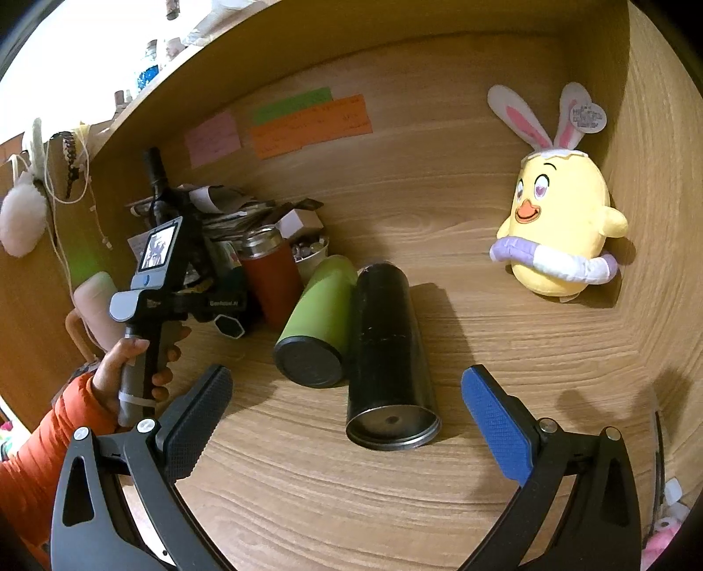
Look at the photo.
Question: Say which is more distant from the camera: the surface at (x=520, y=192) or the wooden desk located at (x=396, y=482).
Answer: The surface at (x=520, y=192).

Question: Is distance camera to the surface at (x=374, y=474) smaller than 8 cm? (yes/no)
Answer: No.

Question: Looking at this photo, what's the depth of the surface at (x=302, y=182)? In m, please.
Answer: Approx. 0.435 m.

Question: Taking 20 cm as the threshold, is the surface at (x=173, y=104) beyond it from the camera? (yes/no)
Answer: Yes.

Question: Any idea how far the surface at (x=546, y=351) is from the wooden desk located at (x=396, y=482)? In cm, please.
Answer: Approx. 18.8 cm.

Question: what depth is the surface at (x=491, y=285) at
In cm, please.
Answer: Approx. 32.6 cm.

